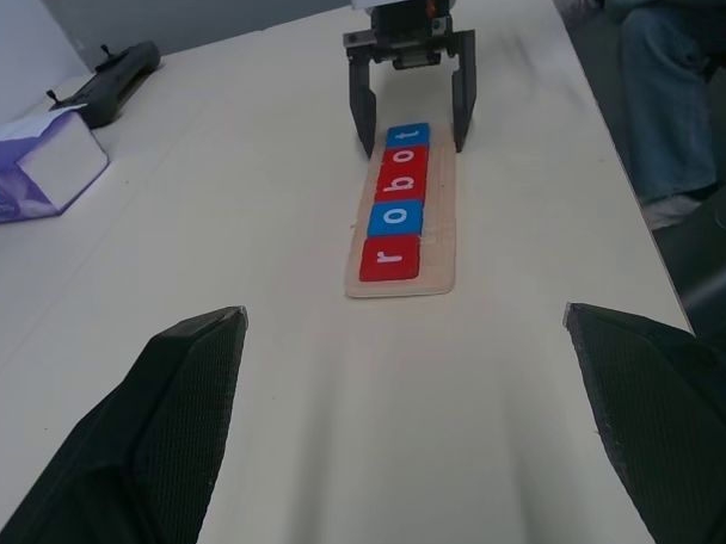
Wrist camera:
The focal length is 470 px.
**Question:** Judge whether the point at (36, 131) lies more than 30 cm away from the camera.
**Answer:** yes

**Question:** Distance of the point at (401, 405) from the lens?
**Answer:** 22.9 cm

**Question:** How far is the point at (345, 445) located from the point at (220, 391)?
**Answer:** 14.9 cm

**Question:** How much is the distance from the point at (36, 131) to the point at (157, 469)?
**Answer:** 57.8 cm

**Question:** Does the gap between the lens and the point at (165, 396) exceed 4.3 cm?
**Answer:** yes

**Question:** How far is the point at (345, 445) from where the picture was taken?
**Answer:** 22.2 cm

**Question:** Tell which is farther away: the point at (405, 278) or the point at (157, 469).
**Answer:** the point at (405, 278)

